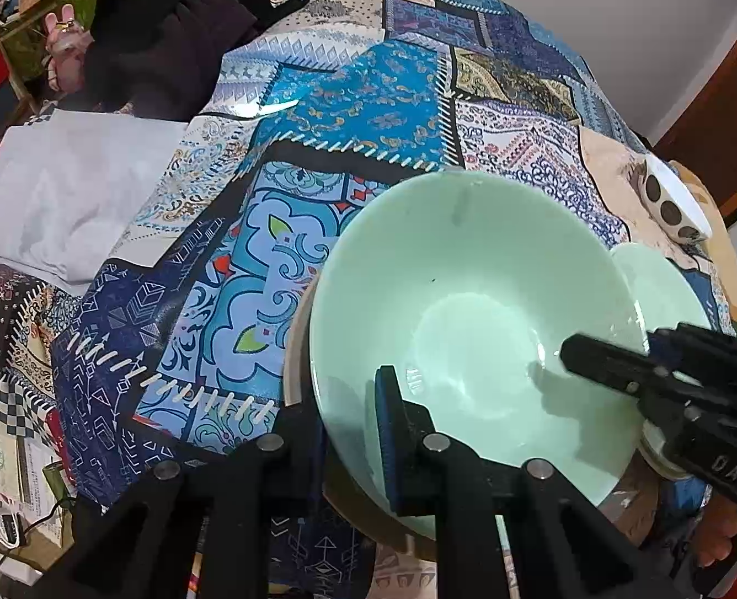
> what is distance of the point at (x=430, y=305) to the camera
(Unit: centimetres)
15.3
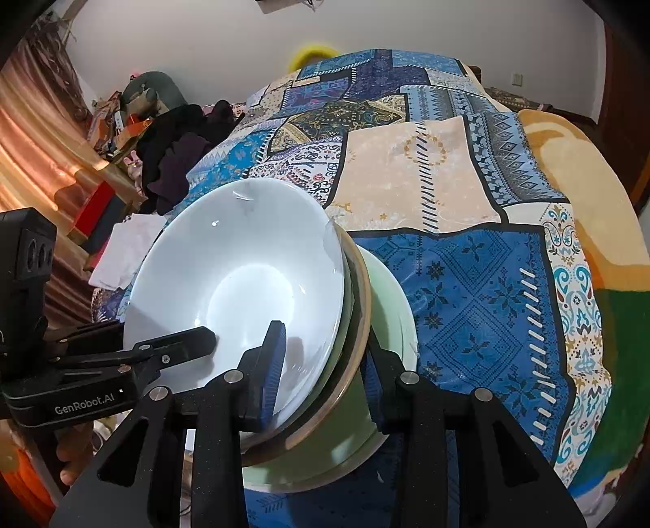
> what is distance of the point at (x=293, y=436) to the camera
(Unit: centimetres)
7.8
